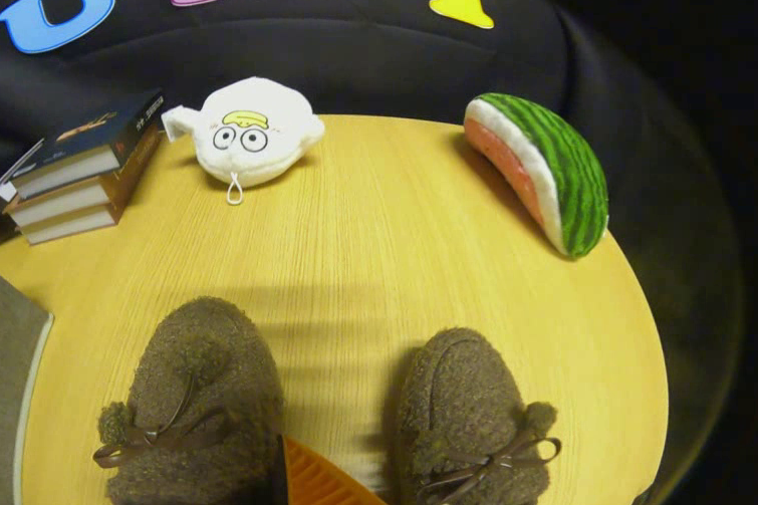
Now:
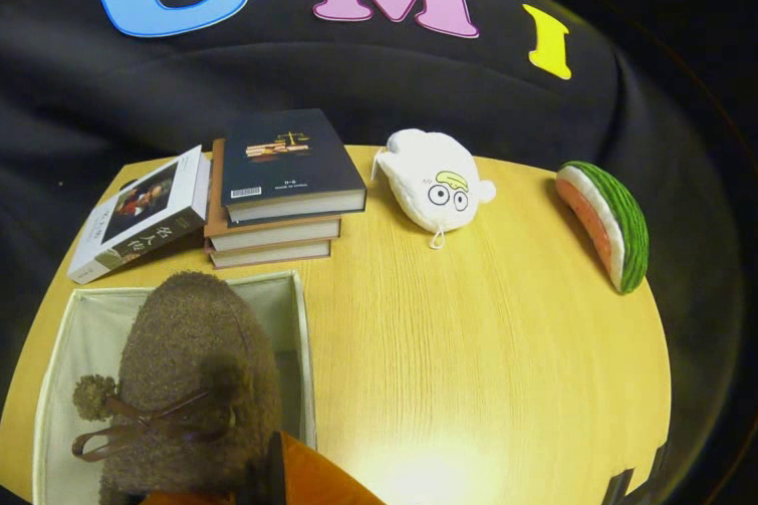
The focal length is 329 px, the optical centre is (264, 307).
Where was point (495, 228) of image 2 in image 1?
[342, 178]
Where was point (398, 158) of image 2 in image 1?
[198, 112]
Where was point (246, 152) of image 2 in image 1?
[60, 136]
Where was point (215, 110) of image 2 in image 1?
[93, 107]
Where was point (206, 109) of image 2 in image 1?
[86, 107]
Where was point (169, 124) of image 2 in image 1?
[53, 124]
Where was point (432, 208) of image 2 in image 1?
[216, 154]
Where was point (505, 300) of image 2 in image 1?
[315, 259]
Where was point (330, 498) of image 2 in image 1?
on the gripper
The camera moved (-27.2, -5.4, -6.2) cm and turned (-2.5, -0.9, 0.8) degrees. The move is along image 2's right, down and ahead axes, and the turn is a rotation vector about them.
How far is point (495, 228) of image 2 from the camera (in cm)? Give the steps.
Same point in image 1: (342, 178)
Lens distortion: too large to triangulate
Estimated depth ≈ 42.2 cm
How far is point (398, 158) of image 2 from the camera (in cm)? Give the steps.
Same point in image 1: (198, 112)
Lens distortion: too large to triangulate
Estimated depth ≈ 38.9 cm
